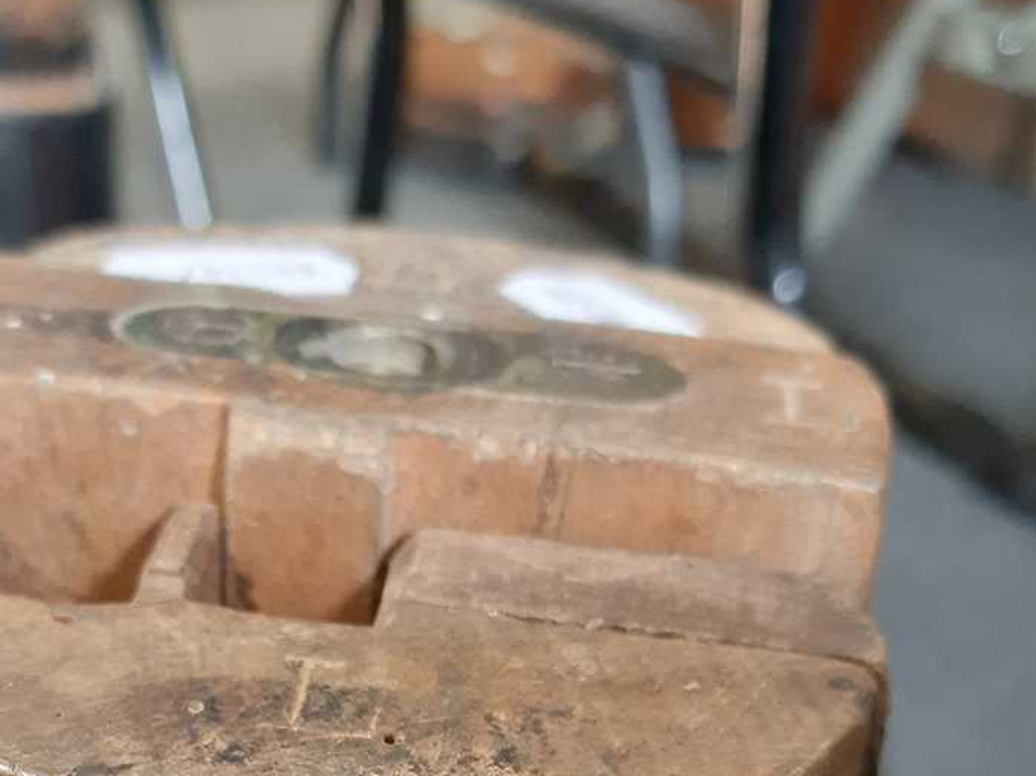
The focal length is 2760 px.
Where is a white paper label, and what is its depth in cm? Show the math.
Pixel: (239, 267)
Edge pixels: (106, 258), (356, 273)
Size in pixels = sqrt((356 - 106)^2 + (273 - 258)^2) = 250 px
True size: about 3.1 cm
Depth = focal length * true size / size in pixels = 2760 * 3.1 / 250 = 34.2 cm
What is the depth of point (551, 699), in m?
0.266
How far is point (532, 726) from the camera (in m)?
0.263
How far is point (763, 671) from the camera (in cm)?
27.1
